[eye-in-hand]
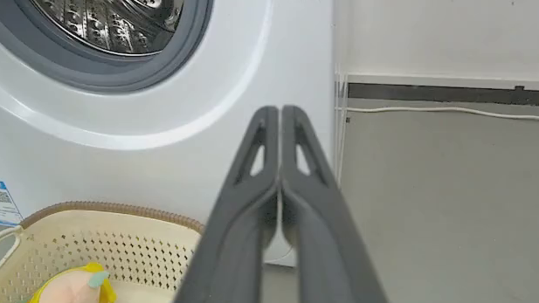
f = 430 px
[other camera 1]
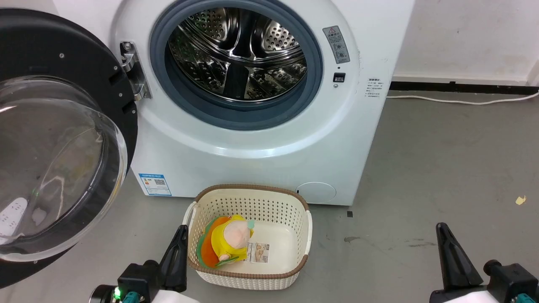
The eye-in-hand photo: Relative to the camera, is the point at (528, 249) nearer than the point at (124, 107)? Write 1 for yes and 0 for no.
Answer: 0
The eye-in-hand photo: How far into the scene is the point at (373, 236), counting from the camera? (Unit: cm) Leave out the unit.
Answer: 74.7
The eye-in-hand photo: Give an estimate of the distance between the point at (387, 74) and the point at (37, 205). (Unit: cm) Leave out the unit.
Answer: 77.4
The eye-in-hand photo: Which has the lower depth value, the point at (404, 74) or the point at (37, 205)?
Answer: point at (37, 205)
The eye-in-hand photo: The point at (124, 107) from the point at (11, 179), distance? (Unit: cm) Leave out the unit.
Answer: 26.7
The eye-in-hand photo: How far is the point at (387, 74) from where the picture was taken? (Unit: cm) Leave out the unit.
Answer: 101.4
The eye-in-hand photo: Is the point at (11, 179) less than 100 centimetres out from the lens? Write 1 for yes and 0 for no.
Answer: 1
